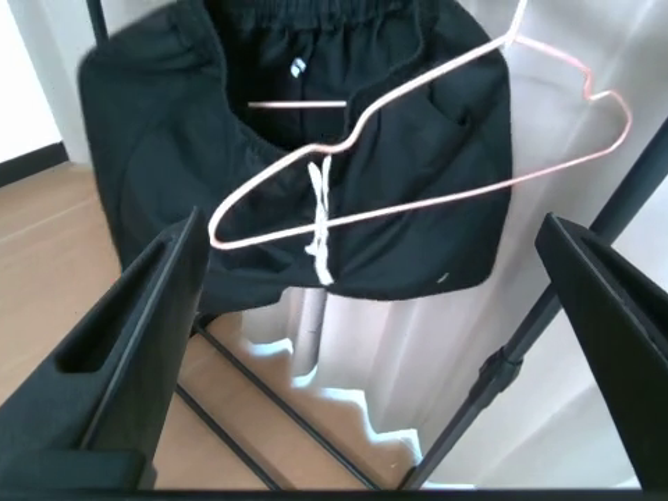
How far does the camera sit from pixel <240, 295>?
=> 0.622 m
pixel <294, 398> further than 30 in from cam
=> Yes
